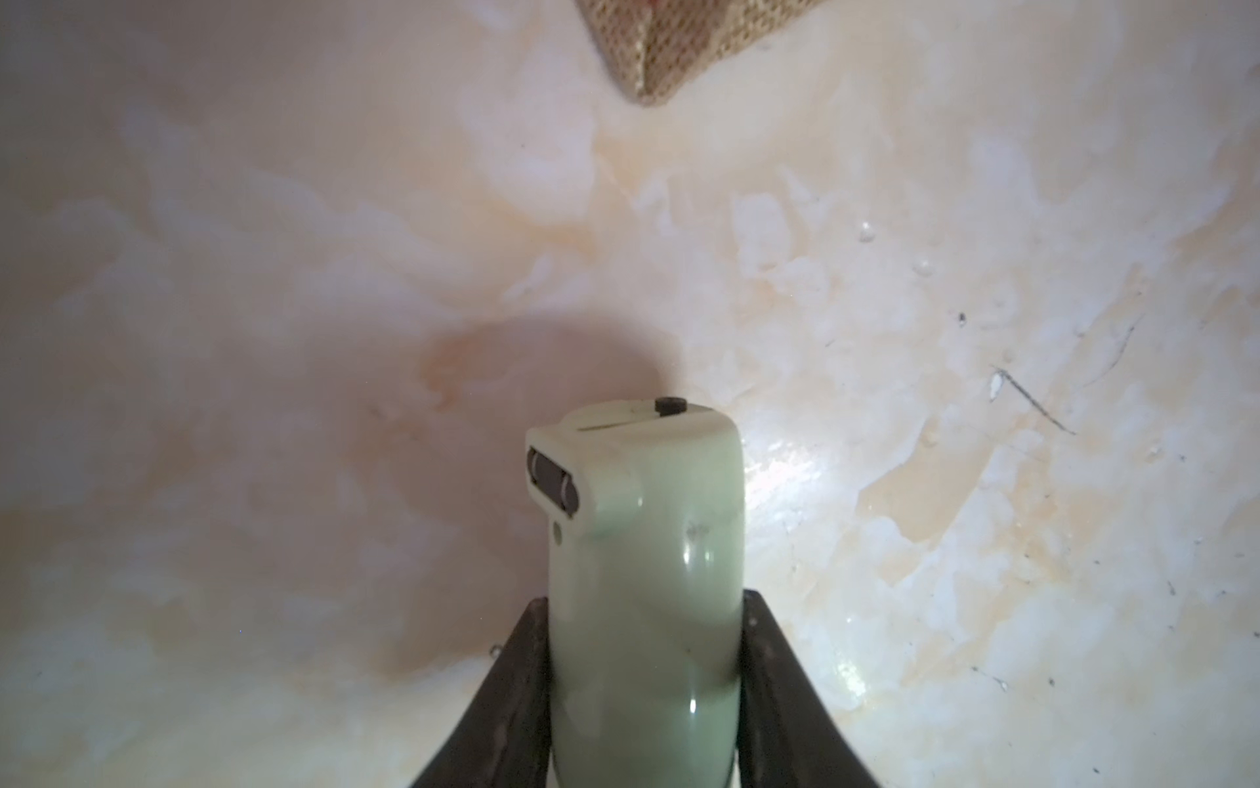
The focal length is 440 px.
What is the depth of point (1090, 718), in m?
0.149
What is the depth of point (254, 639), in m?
0.090
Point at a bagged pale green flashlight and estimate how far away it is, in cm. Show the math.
Pixel: (667, 693)
Edges: (549, 597), (741, 591)
Apparent size = sqrt((741 - 549)**2 + (597 - 591)**2) = 192 px
Real size ~ 3.2 cm
Depth = focal length * real size / apparent size = 440 * 3.2 / 192 = 7.3 cm
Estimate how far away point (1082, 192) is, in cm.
11.4
